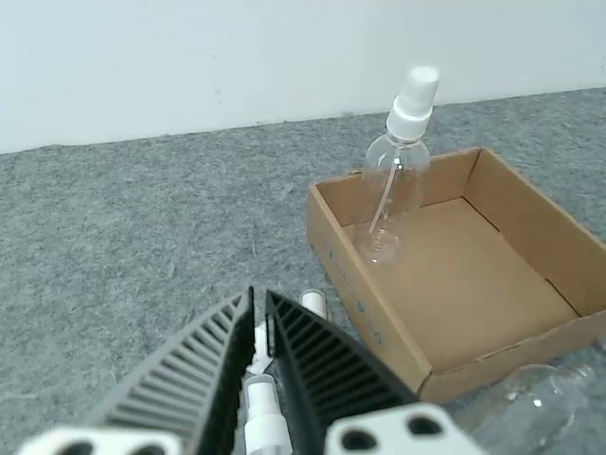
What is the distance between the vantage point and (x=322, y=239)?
0.292 metres

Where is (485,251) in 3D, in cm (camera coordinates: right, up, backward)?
(14.0, -1.7, -32.6)

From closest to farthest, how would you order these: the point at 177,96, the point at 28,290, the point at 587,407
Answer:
the point at 587,407, the point at 28,290, the point at 177,96

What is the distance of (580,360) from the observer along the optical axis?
262 mm

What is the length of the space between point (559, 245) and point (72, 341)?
0.319 m

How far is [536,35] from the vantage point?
0.460 m

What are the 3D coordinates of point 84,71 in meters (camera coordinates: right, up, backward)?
(-0.184, 0.134, -0.364)

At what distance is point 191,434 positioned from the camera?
75 mm

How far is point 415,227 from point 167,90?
254 millimetres

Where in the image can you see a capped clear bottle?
(392, 161)

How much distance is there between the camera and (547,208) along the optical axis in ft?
0.952

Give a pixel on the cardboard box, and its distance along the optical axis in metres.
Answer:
[364,281], 0.242 metres

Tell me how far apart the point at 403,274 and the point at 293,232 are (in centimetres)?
8.9

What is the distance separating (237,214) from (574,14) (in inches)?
16.55

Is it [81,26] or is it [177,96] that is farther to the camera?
[177,96]

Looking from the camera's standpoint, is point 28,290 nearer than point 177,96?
Yes

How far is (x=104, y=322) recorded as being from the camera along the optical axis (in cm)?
27.1

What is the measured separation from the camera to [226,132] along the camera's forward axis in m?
0.429

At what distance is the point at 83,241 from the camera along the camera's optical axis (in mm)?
319
